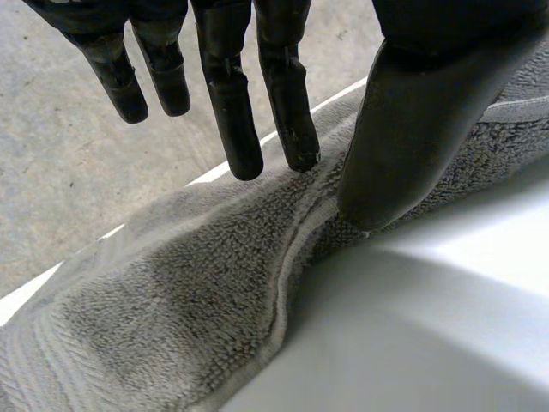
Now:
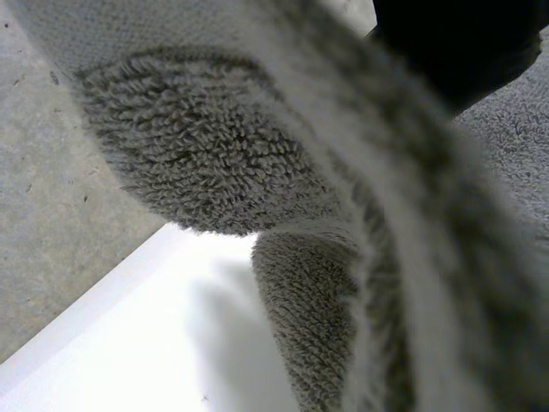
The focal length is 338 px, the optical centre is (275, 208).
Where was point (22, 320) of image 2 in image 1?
[6, 276]
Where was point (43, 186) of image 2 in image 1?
[37, 170]
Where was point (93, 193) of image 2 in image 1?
[79, 181]
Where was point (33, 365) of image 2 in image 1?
[2, 312]
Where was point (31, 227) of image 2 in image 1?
[23, 202]
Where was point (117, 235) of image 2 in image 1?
[94, 219]
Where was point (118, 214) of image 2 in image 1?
[98, 201]
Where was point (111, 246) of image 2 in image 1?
[88, 227]
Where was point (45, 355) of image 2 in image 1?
[12, 307]
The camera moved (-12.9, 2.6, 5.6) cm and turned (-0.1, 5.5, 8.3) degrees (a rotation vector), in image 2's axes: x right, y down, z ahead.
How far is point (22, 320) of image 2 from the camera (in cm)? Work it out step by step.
Same point in image 1: (6, 276)
Lens distortion: small
Corrected for the turn = (6, 276) rotated by (0.1, -5.5, -8.3) degrees = (-37, 325)
Parallax in x = -37 − 22 = -59 px
Pixels from centre = -37 − 275 = -312 px
Depth = (focal length × move right − pixels from centre × move ahead) / parallax = (338 × (-12.9) − (-312) × 5.6) / (-59) = (-4360.2 − (-1747.2)) / (-59) = -2613 / (-59) = 44.3 cm
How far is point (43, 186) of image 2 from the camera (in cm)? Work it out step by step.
Same point in image 1: (37, 170)
Lens distortion: small
Corrected for the turn = (37, 170) rotated by (0.1, -5.5, -8.3) degrees = (-19, 206)
Parallax in x = -19 − 43 = -62 px
Pixels from centre = -19 − 275 = -294 px
Depth = (focal length × move right − pixels from centre × move ahead) / parallax = (338 × (-12.9) − (-294) × 5.6) / (-62) = (-4360.2 − (-1646.4)) / (-62) = -2713.8 / (-62) = 43.8 cm
